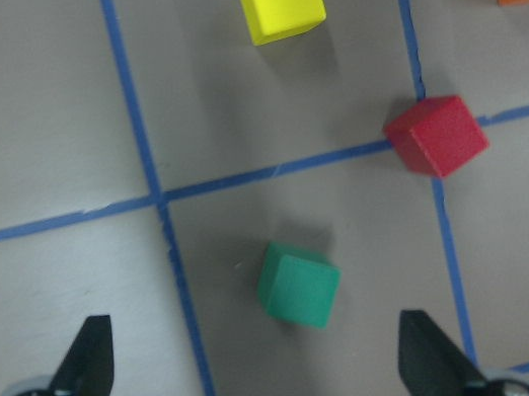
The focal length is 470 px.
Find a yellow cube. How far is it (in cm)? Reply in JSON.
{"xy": [281, 0], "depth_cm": 34.3}
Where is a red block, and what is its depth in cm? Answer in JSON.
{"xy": [437, 137], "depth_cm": 36.0}
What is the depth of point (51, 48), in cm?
37.9
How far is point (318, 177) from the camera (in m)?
0.406
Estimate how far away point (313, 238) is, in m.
0.410
